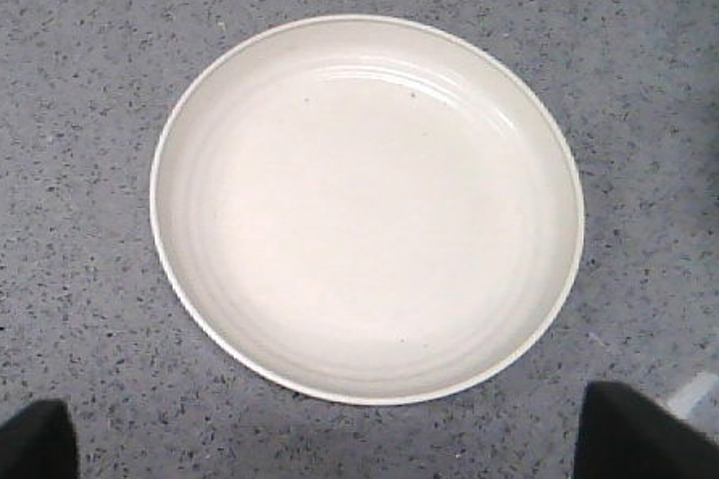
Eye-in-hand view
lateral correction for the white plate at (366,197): Right.
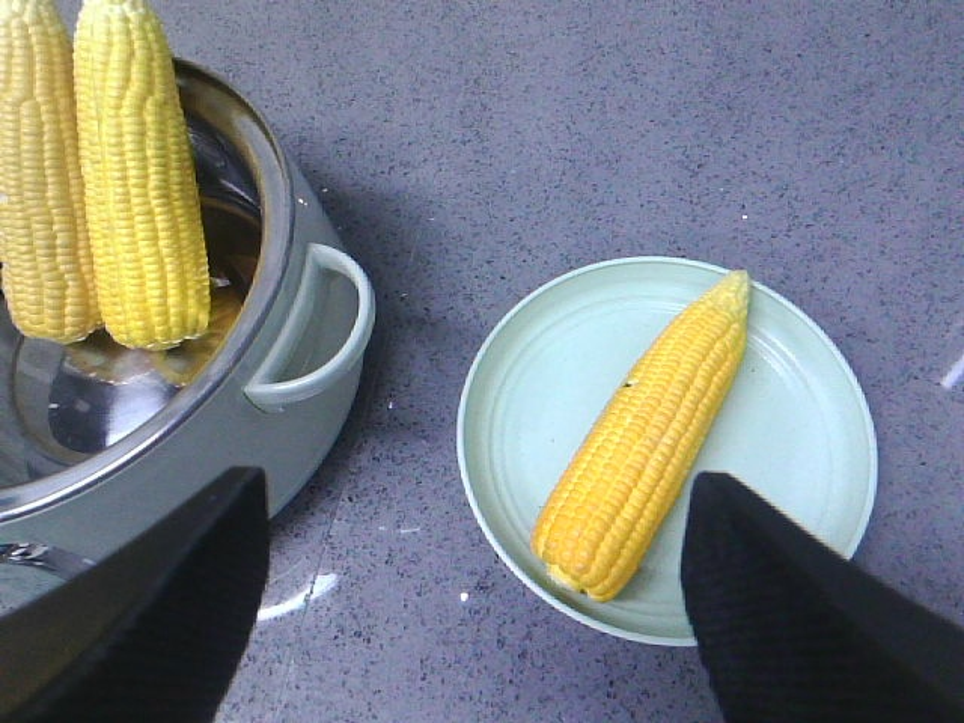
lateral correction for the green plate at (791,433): Right.
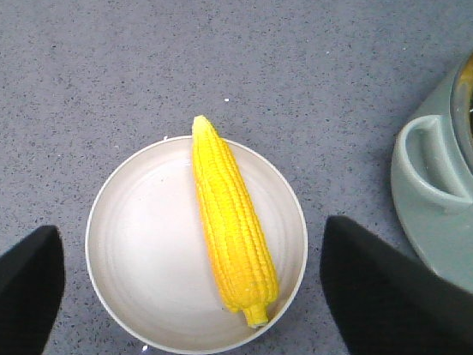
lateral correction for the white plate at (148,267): Left.
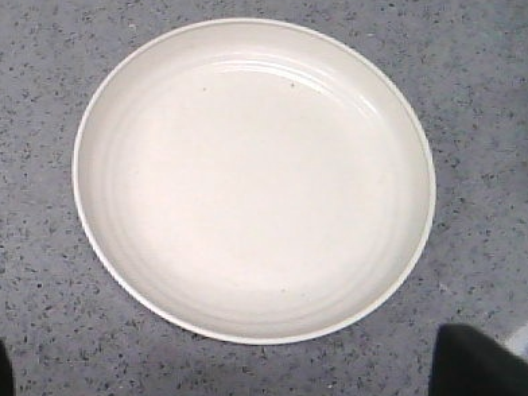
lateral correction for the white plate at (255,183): Right.
